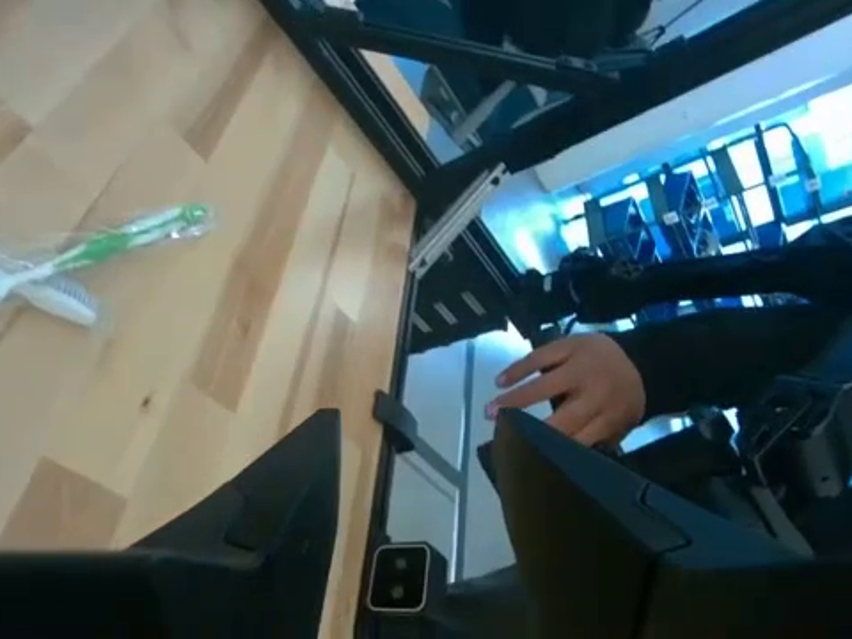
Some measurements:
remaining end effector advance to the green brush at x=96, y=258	20.3cm.
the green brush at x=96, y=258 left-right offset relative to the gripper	16.0cm left.
